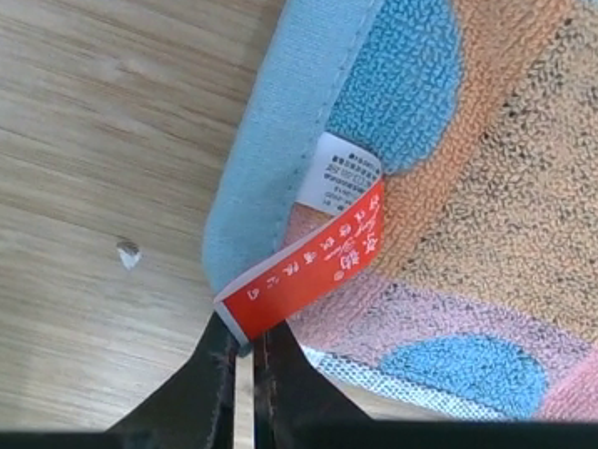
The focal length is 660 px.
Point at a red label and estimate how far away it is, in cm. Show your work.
Location: (309, 267)
Edge pixels: (228, 323), (381, 216)
Span in the image = √((381 − 228)² + (323 − 216)²) = 187 px
Physical span ≈ 3.8 cm
Depth = focal length × physical span ÷ span in the image = 660 × 3.8 ÷ 187 = 13.4 cm
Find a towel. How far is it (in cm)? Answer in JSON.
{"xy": [548, 22], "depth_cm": 11.3}
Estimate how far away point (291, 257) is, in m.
0.12
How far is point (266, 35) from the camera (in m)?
0.12
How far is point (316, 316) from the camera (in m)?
0.15
